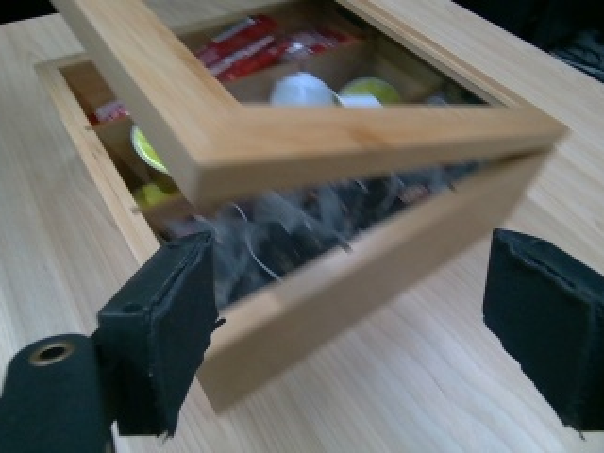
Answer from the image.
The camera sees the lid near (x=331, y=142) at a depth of 13.5 centimeters.
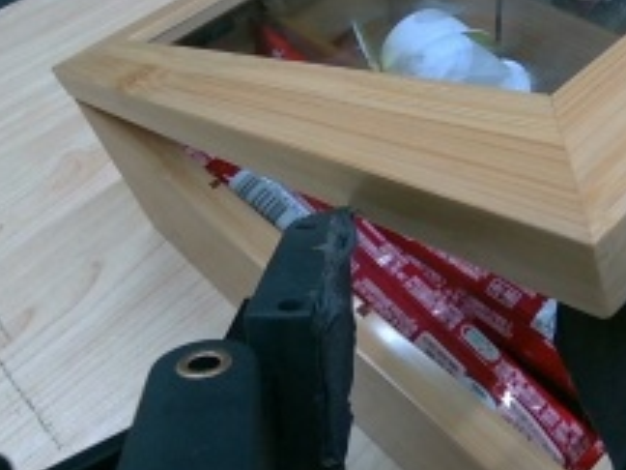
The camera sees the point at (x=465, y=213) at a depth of 9.0 centimeters.
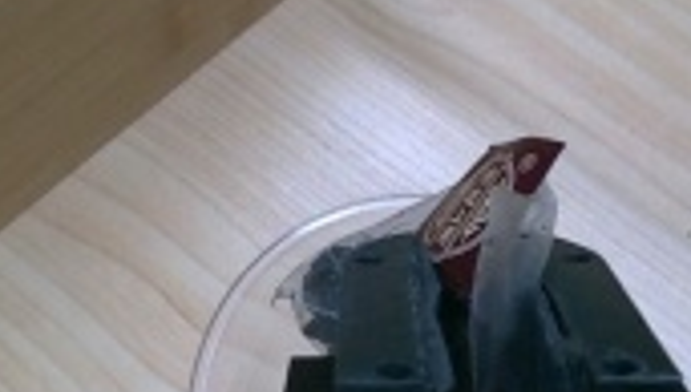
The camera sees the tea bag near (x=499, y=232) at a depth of 9.5 centimeters.
